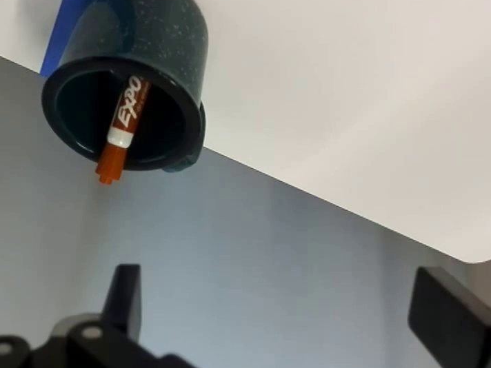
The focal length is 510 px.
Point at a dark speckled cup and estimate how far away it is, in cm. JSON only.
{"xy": [139, 36], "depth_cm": 31.0}
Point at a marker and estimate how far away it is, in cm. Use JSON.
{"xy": [130, 107], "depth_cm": 35.1}
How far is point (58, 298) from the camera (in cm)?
103.2
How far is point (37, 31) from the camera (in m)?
0.38
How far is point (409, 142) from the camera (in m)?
0.43
